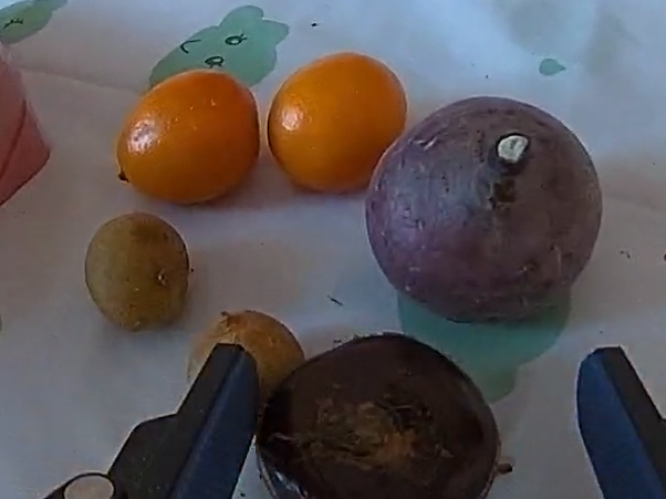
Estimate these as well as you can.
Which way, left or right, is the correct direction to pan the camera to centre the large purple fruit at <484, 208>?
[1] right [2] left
1
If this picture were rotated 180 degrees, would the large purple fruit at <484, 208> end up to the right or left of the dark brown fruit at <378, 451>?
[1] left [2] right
1
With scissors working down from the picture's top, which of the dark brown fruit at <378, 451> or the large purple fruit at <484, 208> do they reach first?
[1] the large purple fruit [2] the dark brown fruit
1
